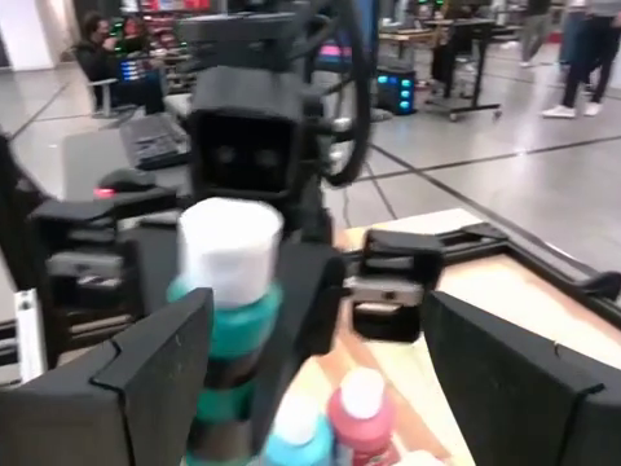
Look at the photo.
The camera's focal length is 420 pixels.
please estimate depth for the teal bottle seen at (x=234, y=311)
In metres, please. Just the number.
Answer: 0.117
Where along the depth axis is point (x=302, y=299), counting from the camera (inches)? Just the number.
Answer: 6.2
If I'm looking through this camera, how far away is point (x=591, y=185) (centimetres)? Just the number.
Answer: 320.1
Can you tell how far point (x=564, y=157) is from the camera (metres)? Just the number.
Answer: 3.753
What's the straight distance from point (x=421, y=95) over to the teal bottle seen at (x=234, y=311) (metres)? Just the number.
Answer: 5.669
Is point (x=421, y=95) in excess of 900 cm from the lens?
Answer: No.
